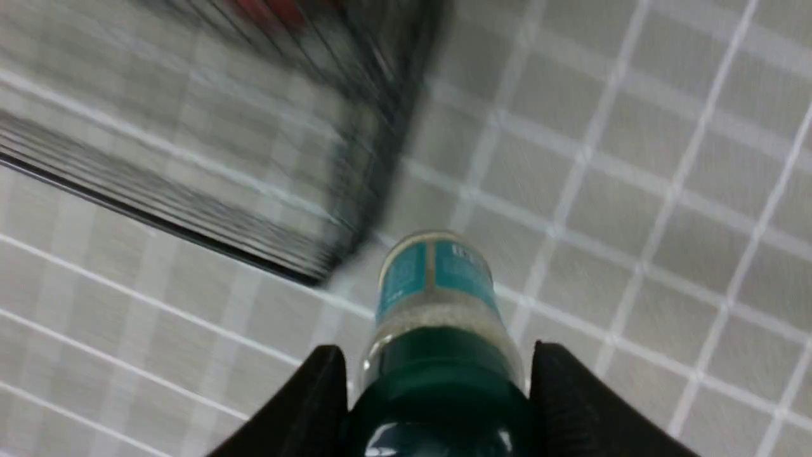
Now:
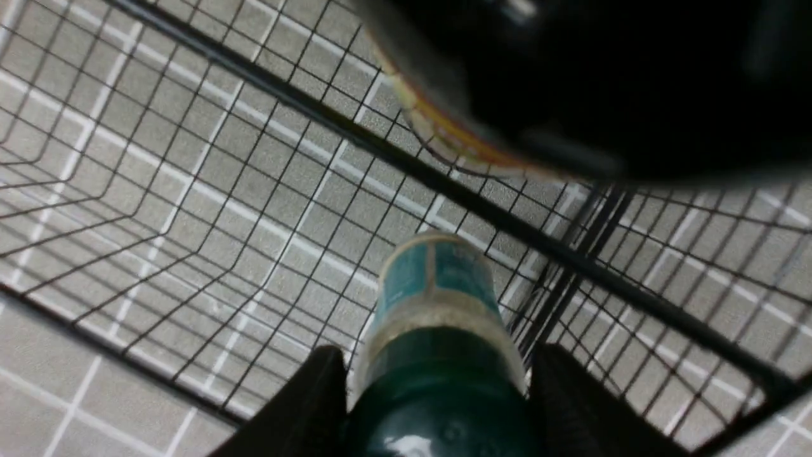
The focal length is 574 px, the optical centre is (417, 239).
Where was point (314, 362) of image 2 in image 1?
on the gripper
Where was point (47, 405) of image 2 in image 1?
[47, 352]
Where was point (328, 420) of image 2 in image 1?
on the gripper
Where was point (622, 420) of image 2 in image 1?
on the gripper
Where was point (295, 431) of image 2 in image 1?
on the gripper
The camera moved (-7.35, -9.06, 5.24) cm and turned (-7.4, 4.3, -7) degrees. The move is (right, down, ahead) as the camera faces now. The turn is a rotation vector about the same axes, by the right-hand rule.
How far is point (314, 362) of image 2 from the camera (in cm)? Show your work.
In image 1: it moves with the camera, so can't triangulate
Estimated depth ≈ 10.7 cm
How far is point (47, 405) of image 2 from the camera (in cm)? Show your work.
In image 1: (47, 352)
Lens distortion: small
Corrected for the turn = (47, 352) rotated by (7.4, -4.3, 7) degrees = (-19, 230)
Shift in y = 230 - 405 = -175 px
Pixels from centre = 230 - 239 = -9 px
Depth = (focal length · move down - pixels from centre · move ahead) / shift = (574 · (-9.06) - (-9) · 5.24) / (-175) = (-5200.44 - (-47.16)) / (-175) = -5153.28 / (-175) = 29.4 cm
